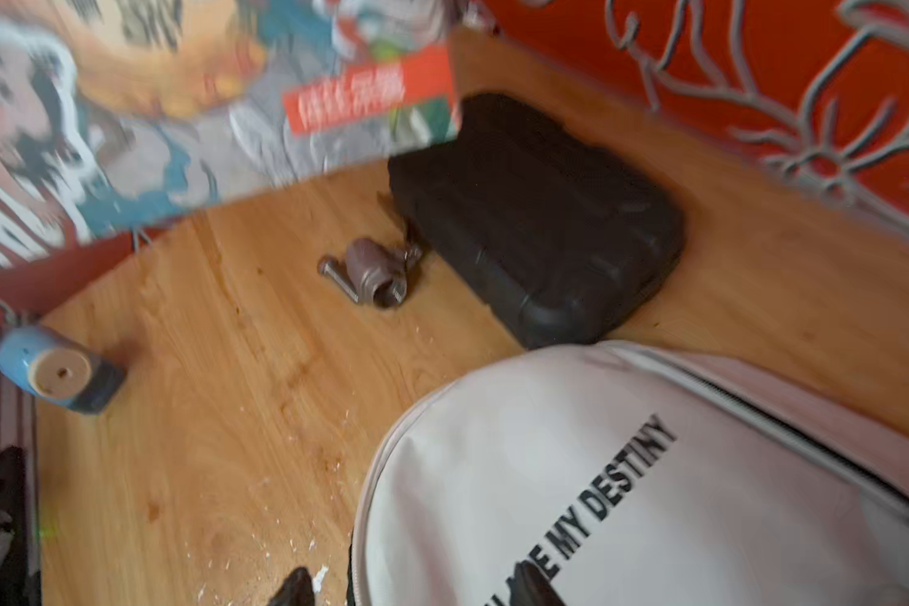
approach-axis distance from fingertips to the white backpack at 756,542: 0.096 meters.
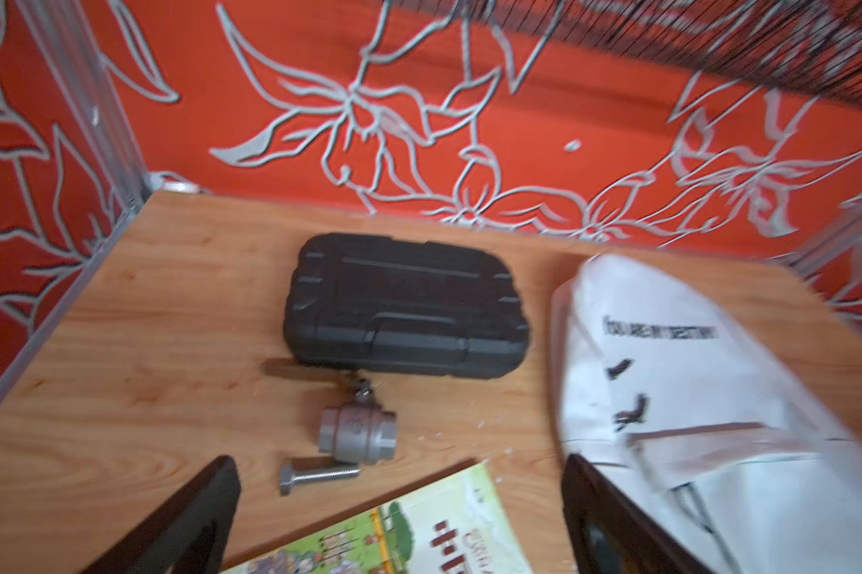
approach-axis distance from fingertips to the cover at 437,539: 0.089 meters.
